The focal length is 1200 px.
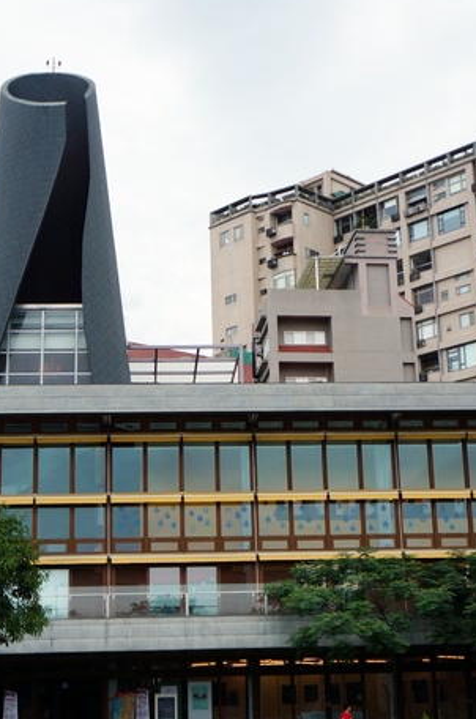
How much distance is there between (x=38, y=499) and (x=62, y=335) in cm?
1264

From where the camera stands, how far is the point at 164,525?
118 ft

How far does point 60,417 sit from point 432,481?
11.5m

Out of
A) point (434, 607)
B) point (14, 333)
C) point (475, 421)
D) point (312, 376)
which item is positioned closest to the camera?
point (434, 607)

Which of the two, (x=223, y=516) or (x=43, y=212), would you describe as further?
(x=43, y=212)

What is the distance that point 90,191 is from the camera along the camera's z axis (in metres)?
50.7

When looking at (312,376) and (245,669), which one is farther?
(312,376)

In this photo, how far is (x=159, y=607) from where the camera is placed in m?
33.6

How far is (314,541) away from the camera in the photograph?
36156 millimetres

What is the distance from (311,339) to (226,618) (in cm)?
3453

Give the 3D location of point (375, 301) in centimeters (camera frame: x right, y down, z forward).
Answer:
(767, -319, 6728)

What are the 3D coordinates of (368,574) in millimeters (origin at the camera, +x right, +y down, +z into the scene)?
(3493, 5778, 32225)

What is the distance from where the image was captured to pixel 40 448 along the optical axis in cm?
3650

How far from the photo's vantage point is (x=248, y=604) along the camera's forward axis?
1328 inches

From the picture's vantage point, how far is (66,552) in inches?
1405

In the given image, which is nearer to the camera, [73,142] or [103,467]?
[103,467]

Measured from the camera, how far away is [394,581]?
105ft

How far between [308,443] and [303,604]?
267 inches

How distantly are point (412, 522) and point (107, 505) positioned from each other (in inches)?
364

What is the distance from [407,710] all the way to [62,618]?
10461mm

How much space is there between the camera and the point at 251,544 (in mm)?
36061

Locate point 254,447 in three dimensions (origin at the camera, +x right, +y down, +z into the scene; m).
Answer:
(0.51, 2.69, 37.00)

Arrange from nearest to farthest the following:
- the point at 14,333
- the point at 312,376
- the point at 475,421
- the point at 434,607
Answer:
the point at 434,607
the point at 475,421
the point at 14,333
the point at 312,376
